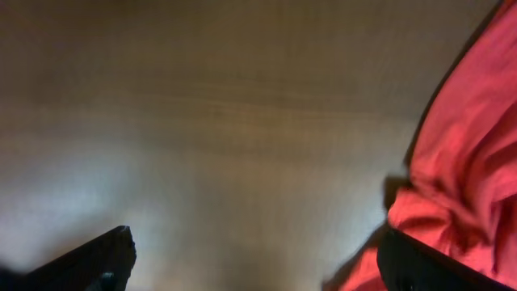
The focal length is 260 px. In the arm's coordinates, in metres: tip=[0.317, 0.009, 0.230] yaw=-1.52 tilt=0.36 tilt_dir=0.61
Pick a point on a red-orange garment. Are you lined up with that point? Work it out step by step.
Red-orange garment: at (455, 212)
Where the gripper would land: (295, 149)
Gap right in the picture ≈ 0.173 m
Gap up in the picture ≈ -0.060 m
Picture right, in the arm's axes = (cos(yaw), sin(yaw)) = (cos(-1.52), sin(-1.52)) = (0.051, -0.999)
Picture up, in the arm's axes = (-sin(yaw), cos(yaw)) = (0.999, 0.051)
Move = gap right × picture right + gap up × picture up = 0.173 × (0.051, -0.999) + (-0.060) × (0.999, 0.051) = (-0.051, -0.176) m
Target = tip + move = (0.317, 0.009) + (-0.051, -0.176) = (0.266, -0.167) m
Distance to move = √((-0.051)² + (-0.176)²) = 0.183 m
Lined up (within 0.02 m)? 0.183 ≥ 0.02, so no
